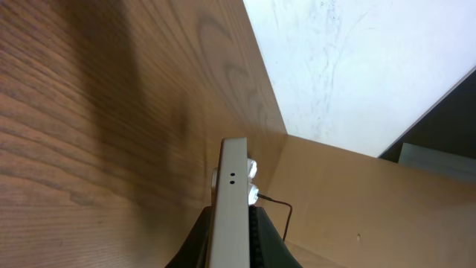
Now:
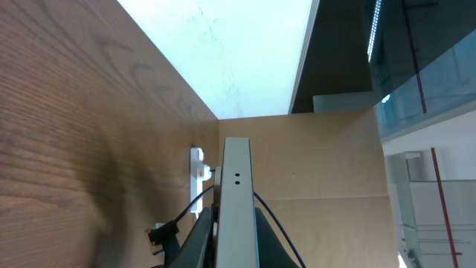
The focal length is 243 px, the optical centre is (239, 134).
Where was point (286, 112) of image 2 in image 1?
[377, 155]
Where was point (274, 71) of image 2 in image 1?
[394, 95]
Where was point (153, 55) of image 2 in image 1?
[238, 20]
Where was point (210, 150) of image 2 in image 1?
[265, 168]
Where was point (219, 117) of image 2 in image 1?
[288, 132]
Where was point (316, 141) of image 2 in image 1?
[406, 206]
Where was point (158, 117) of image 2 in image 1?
[215, 105]
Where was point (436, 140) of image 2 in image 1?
out of view
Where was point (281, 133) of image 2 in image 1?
[360, 178]
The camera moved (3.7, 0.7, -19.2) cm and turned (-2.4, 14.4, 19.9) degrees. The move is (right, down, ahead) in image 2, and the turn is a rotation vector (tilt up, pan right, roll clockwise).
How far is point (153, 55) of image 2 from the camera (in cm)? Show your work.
Same point in image 1: (238, 20)
Lens distortion: small
Without the rotation = (238, 20) rotated by (2.4, -14.4, -19.9) degrees = (132, 20)
Disparity in y = 20 - 55 = -35 px
Pixels from centre = 20 - 134 = -114 px
Depth = (focal length * move down - pixels from centre * move ahead) / disparity = (243 * 0.7 - (-114) * (-19.2)) / (-35) = (170.1 - 2188.8) / (-35) = -2018.7 / (-35) = 57.7 cm
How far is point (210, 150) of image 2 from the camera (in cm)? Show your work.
Same point in image 1: (265, 168)
Lens distortion: small
Without the rotation = (265, 168) rotated by (2.4, -14.4, -19.9) degrees = (213, 158)
Disparity in y = 158 - 150 = 8 px, too small to triangulate
Depth: about 106.3 cm
